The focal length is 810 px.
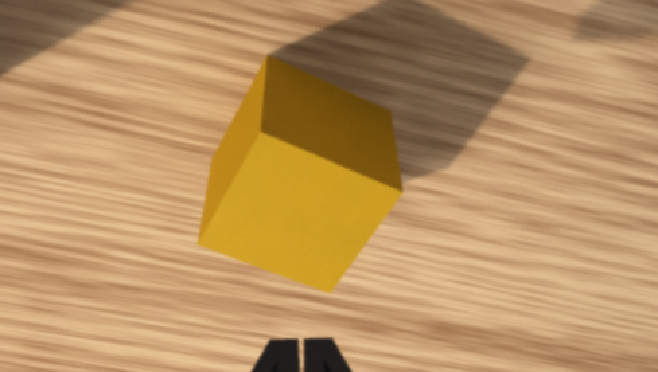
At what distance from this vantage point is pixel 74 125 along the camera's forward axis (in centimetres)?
17.4

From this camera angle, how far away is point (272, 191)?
149mm

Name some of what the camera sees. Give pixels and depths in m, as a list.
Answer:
- cube [300, 177]: 0.148 m

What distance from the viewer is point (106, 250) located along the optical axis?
0.195 m

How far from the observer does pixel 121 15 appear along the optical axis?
0.159 meters

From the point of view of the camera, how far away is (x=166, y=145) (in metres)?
0.178

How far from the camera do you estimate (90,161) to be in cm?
18.0

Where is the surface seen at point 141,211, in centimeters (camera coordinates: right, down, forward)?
(-4.3, 0.6, 18.8)

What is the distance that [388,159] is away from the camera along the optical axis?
157 millimetres

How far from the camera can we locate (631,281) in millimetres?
204
